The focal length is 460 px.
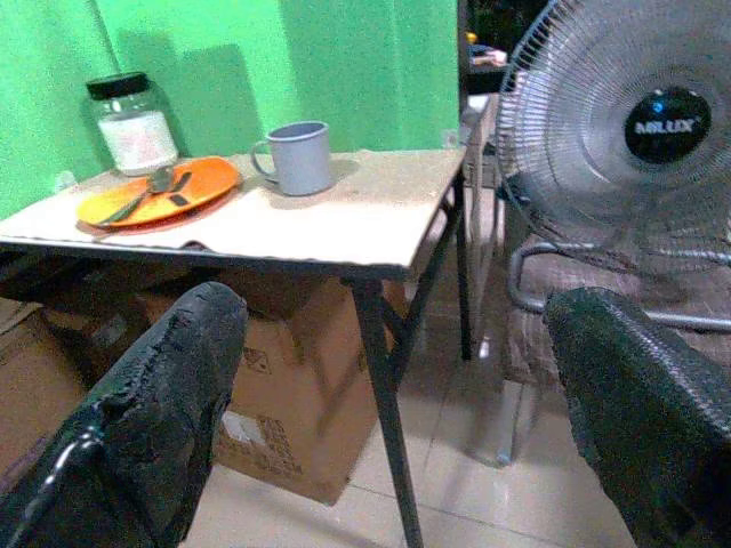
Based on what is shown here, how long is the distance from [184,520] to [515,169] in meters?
0.74

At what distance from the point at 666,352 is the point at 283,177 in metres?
0.57

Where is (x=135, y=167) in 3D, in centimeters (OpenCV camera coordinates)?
(-39.6, -17.4, 78.8)

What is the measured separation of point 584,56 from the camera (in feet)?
2.01

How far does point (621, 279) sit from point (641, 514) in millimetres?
816

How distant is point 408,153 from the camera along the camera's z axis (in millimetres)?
691

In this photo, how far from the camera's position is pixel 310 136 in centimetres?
58.0

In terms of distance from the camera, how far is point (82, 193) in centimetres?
74.4

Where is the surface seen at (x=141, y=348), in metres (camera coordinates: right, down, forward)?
(-0.034, 0.012, 0.070)

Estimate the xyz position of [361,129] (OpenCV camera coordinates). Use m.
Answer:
(-0.008, -0.216, 0.719)

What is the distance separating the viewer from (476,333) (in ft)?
4.11

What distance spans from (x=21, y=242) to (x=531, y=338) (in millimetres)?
761

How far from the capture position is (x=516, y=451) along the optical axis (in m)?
0.98

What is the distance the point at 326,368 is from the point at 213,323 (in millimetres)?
748

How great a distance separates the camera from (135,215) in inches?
24.82

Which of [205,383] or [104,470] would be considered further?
[205,383]

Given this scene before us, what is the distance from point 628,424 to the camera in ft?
0.23

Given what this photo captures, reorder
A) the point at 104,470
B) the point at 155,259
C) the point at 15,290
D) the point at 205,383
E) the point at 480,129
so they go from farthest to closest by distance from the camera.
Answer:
the point at 15,290, the point at 480,129, the point at 155,259, the point at 205,383, the point at 104,470

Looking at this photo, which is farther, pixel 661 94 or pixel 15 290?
pixel 15 290

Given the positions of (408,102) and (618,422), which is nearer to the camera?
(618,422)

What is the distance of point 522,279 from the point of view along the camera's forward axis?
84.2 cm

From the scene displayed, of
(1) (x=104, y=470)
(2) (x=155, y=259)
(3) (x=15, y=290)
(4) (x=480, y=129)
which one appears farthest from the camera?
(3) (x=15, y=290)

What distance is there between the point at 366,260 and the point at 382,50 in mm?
361
